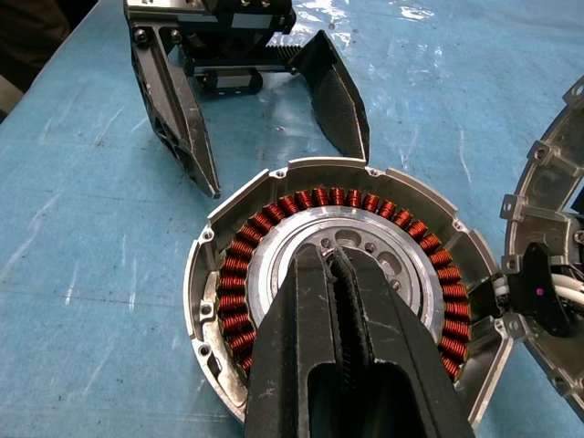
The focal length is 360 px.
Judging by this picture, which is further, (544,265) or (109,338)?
(109,338)

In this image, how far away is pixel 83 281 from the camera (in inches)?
5.58

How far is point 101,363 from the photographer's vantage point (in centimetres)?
12.6

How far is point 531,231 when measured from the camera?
3.88 inches

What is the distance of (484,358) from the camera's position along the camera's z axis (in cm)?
10.3

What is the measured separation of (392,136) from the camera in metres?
0.210

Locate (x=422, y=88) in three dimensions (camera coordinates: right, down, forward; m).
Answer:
(0.092, -0.090, 0.243)

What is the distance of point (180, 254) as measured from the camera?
152mm

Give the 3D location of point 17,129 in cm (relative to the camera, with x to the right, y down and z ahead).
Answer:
(-14.0, -4.7, 18.3)

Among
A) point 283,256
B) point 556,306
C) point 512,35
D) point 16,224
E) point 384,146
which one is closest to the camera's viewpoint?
point 556,306

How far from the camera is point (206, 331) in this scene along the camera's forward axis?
0.104 meters

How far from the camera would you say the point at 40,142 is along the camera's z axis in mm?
179

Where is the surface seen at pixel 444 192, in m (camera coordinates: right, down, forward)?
(0.083, -0.015, 0.189)

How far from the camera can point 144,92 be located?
0.137 m

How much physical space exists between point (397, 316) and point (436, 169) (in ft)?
0.500

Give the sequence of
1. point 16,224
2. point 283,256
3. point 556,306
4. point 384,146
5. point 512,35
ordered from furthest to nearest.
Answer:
point 512,35, point 384,146, point 16,224, point 283,256, point 556,306

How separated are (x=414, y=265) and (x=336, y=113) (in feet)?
0.334

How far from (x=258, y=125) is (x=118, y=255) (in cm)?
10.1

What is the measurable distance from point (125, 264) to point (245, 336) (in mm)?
72

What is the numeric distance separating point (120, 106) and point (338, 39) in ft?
0.534

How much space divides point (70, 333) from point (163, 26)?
12.1 centimetres

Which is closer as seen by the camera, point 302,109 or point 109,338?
point 109,338

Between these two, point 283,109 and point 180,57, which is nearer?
point 180,57
